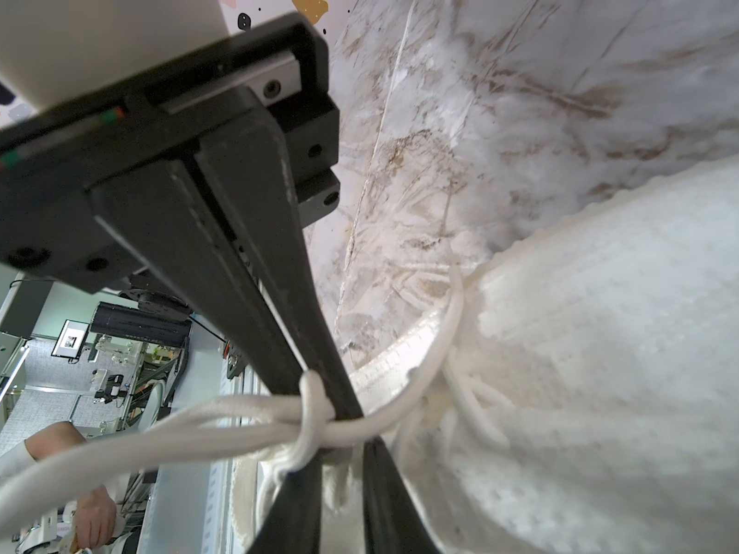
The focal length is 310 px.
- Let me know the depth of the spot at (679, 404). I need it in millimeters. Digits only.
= 70
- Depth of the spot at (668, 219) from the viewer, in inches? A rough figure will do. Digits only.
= 3
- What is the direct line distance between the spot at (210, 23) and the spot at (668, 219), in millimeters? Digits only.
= 122
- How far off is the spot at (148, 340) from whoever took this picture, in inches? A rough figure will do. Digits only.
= 28
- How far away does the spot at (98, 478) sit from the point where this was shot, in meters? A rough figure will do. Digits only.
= 0.06
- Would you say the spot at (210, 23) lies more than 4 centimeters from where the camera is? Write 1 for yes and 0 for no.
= 1
